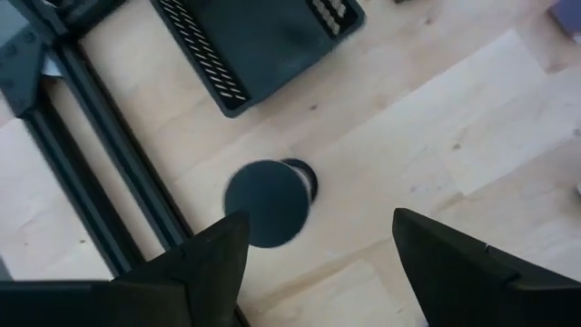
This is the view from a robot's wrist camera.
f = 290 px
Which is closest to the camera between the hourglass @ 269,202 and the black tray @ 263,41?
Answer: The hourglass
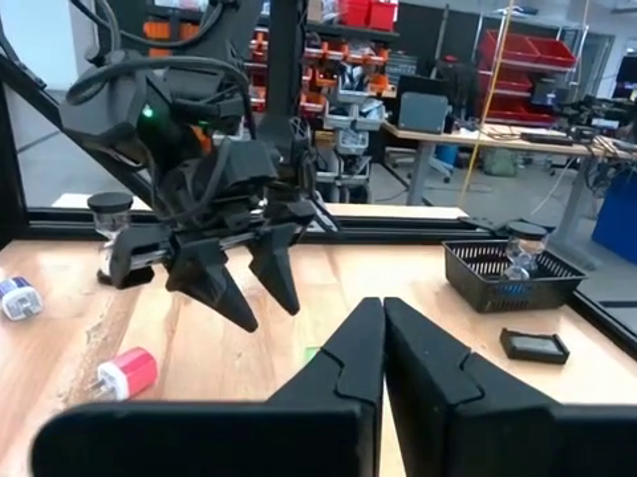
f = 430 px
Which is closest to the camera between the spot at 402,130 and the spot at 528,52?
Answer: The spot at 402,130
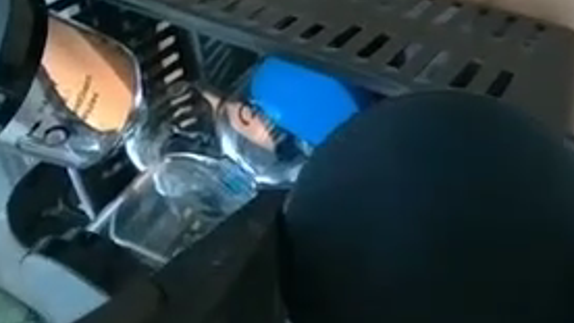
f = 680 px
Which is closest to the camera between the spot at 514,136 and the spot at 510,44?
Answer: The spot at 514,136
